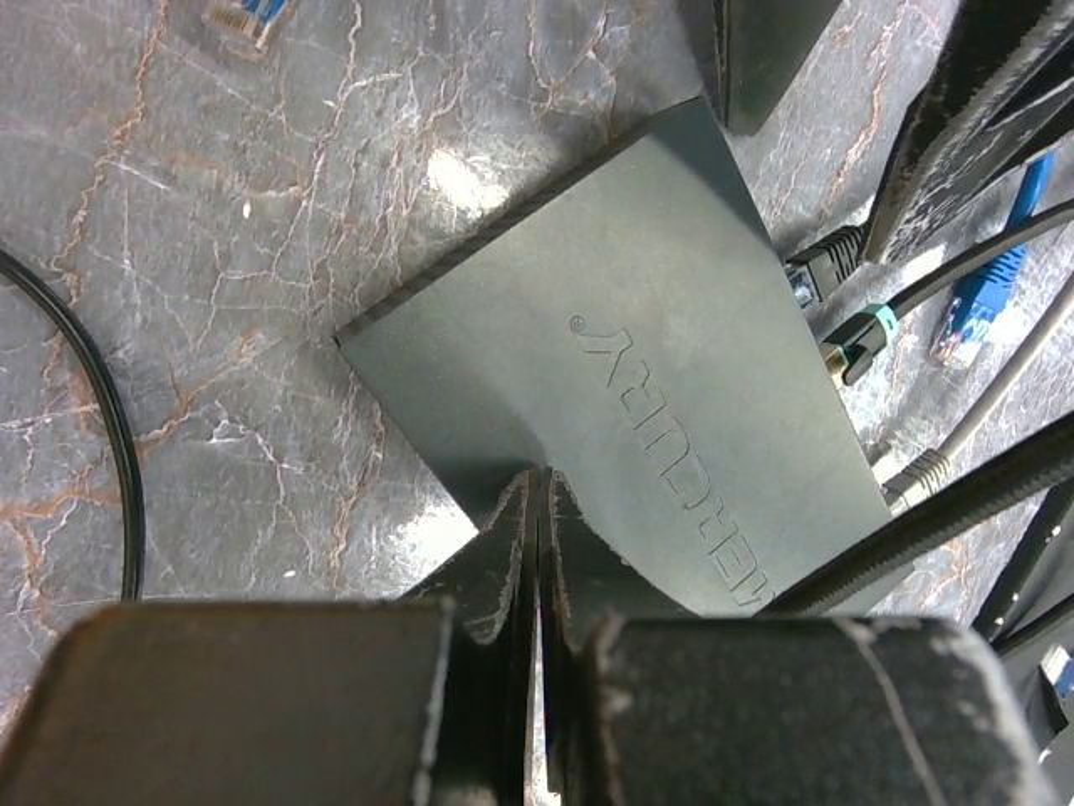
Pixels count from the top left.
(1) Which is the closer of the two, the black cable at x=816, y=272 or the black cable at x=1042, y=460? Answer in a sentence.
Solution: Measured from the camera, the closer of the black cable at x=816, y=272 and the black cable at x=1042, y=460 is the black cable at x=1042, y=460.
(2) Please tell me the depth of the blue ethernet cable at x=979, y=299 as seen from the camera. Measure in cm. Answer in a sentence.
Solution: The distance from the camera to the blue ethernet cable at x=979, y=299 is 21.4 cm.
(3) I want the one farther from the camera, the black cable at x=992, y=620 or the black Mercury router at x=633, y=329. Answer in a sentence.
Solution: Seen from the camera, of the black cable at x=992, y=620 and the black Mercury router at x=633, y=329 the further one is the black cable.
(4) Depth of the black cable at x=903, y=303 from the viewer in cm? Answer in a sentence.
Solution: The depth of the black cable at x=903, y=303 is 20.5 cm.
